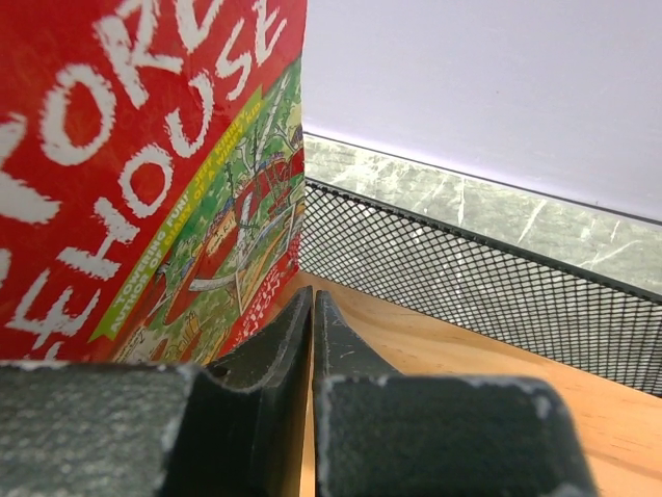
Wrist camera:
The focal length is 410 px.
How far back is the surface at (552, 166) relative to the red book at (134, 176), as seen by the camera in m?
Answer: 0.365
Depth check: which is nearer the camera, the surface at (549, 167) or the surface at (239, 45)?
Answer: surface at (239, 45)
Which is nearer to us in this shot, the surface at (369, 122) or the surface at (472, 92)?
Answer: surface at (472, 92)
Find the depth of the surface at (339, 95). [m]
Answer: 0.446
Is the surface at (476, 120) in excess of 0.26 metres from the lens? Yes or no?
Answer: yes
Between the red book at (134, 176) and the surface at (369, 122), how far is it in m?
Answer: 0.424
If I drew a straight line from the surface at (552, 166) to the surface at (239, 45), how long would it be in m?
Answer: 0.437
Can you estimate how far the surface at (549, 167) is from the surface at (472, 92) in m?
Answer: 0.130
